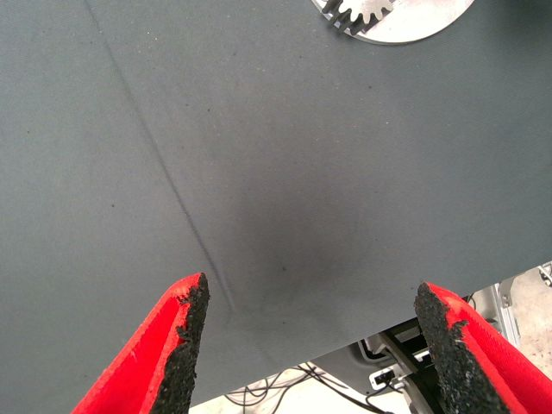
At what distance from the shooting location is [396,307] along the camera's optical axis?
27.8 centimetres

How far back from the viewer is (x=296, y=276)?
0.261 meters

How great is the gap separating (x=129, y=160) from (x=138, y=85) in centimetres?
5.0

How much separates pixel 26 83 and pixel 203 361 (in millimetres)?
234

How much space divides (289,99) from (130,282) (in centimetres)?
17.6

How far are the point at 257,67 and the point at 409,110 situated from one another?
112 millimetres

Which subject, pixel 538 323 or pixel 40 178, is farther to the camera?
pixel 538 323

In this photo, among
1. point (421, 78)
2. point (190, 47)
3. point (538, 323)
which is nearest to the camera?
point (190, 47)

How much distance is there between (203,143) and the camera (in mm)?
231

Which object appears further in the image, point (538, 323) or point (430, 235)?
point (538, 323)

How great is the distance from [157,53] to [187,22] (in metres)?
0.027

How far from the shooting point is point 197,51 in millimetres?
216

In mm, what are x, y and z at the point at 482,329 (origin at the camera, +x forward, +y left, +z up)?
(75, -45, -27)

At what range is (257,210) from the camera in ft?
0.807

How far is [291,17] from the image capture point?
8.57 inches

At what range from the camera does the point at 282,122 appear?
233 millimetres

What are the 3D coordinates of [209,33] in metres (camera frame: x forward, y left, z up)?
(0.215, 0.047, 0.114)

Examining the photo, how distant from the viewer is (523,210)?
0.883 feet

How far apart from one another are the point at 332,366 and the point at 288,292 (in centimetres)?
79.4

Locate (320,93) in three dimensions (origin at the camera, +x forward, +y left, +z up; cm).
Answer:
(23.1, -2.7, 8.1)

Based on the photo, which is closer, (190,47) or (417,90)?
(190,47)

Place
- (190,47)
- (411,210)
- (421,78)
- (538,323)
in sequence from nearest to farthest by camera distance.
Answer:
(190,47) → (421,78) → (411,210) → (538,323)

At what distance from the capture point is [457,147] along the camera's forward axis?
251mm
